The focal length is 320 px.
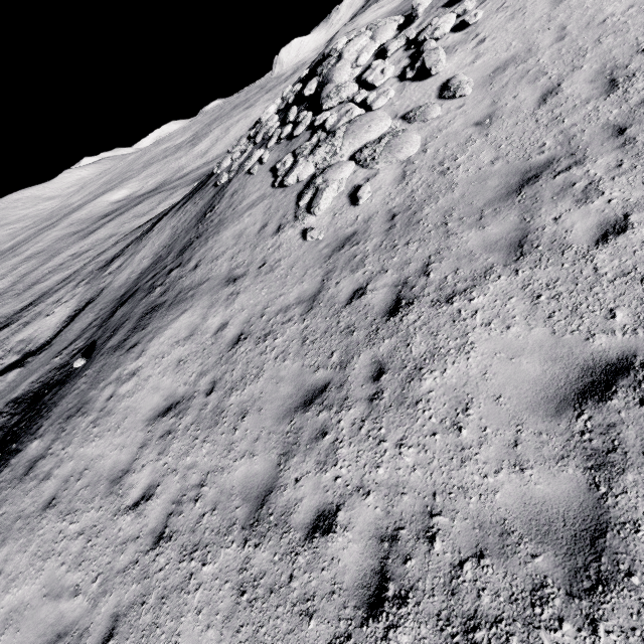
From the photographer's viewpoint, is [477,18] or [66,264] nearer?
[477,18]

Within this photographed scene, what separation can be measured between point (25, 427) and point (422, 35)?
19322 mm

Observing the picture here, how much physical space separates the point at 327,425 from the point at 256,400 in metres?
1.85

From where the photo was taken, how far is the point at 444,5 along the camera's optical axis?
11.4 meters

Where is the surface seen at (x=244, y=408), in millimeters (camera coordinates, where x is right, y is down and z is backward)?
(-1587, 1751, -6555)

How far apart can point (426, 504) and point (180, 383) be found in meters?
6.52

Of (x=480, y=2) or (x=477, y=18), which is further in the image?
(x=480, y=2)

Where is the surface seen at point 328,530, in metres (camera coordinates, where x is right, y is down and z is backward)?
(0.09, 2.83, -4.36)

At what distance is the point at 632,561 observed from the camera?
2914mm

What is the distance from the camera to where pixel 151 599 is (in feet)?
16.6

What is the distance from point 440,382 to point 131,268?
21084 millimetres

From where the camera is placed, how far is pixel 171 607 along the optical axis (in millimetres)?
4816

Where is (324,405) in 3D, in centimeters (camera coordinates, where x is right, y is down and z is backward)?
(4, 144, -559)

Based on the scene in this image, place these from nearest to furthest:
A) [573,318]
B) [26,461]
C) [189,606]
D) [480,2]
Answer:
[573,318] < [189,606] < [26,461] < [480,2]

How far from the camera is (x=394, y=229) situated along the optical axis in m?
7.36

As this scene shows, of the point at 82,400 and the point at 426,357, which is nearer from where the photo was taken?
the point at 426,357

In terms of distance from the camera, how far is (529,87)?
24.1 ft

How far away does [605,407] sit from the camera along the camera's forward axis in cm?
363

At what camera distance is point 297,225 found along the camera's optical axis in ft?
32.4

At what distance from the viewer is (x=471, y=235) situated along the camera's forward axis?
19.7 feet

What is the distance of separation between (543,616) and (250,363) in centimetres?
593

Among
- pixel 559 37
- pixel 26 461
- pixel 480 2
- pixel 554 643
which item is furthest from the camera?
pixel 480 2

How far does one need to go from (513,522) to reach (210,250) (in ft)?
40.0
